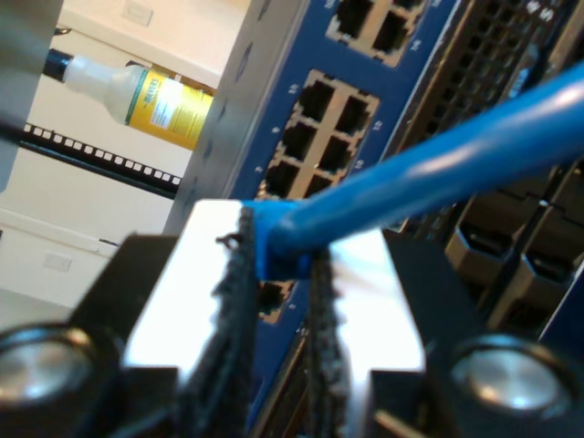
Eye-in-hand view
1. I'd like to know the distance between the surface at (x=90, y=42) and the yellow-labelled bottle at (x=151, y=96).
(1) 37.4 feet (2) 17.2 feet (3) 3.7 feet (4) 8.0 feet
4
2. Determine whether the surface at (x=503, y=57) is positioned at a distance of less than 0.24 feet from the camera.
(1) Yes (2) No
2
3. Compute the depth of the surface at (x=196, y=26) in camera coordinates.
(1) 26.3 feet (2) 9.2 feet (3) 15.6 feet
2
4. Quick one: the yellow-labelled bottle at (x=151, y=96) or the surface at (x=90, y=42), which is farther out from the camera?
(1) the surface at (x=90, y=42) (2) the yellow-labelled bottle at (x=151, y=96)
1
